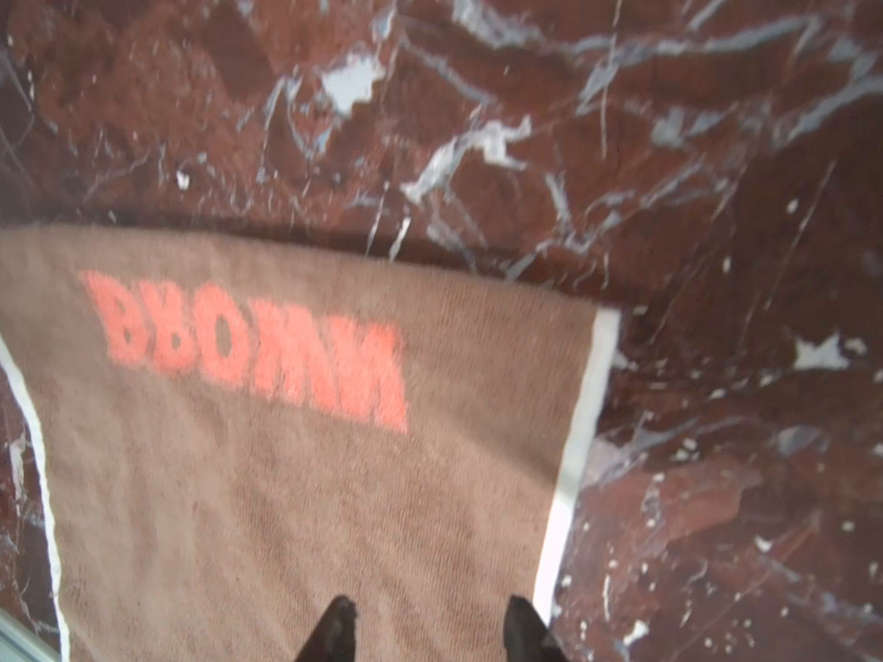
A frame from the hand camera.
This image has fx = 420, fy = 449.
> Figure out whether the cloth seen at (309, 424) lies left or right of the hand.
The answer is left.
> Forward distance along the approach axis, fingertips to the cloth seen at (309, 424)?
That'd be 7.9 cm.
